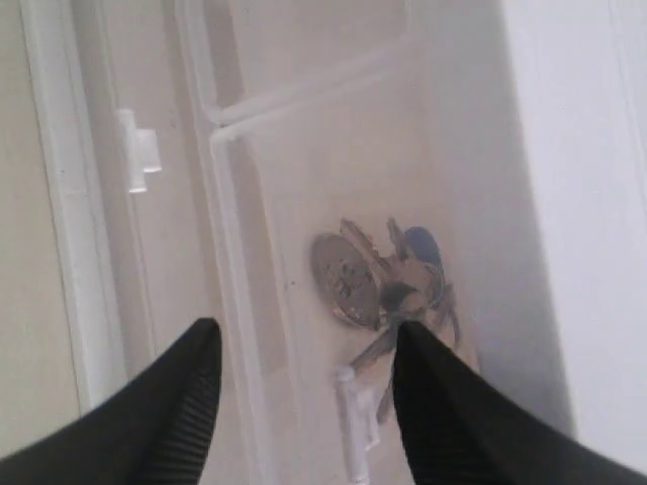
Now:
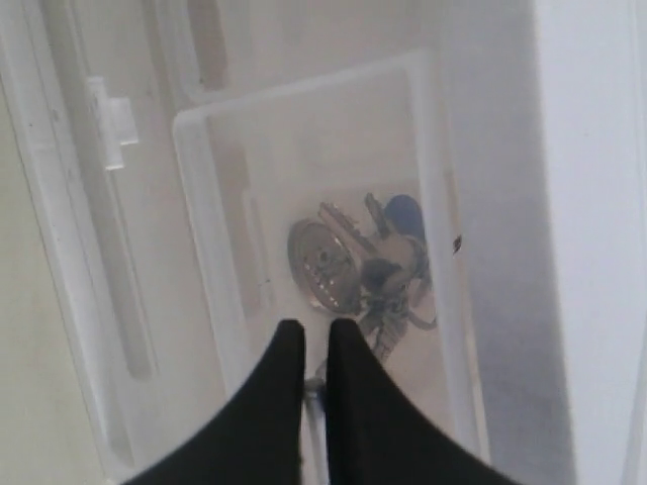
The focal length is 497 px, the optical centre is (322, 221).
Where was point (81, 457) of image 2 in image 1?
out of view
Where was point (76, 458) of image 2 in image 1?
out of view
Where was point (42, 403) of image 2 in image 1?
out of view
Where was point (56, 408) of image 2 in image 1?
out of view
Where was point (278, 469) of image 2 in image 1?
on the gripper
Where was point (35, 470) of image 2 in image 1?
out of view
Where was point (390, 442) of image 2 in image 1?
on the gripper
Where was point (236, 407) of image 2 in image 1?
on the gripper
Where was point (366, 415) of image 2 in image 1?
on the gripper
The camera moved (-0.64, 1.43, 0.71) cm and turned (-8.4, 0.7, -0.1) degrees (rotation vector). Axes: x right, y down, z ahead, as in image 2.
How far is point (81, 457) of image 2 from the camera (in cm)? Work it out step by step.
Same point in image 1: out of view, so can't triangulate
Estimated depth ≈ 25.0 cm
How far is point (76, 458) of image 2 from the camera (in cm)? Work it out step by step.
Same point in image 1: out of view, so can't triangulate
Estimated depth ≈ 24.8 cm
